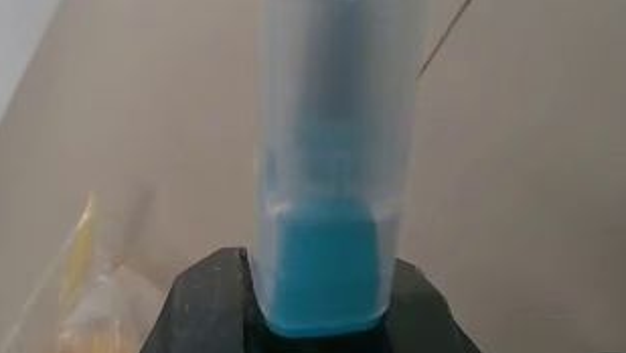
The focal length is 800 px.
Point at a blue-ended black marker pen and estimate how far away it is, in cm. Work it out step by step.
Pixel: (335, 122)
Endpoints: (261, 89), (413, 90)
Apparent size = √((413 − 261)² + (90 − 89)²) = 152 px
True size ≈ 1.2 cm
Distance from the camera = focal length × true size ÷ apparent size = 800 × 1.2 ÷ 152 = 6.3 cm
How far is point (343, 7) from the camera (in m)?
0.060
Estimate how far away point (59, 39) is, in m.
0.609
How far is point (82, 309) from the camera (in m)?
0.316
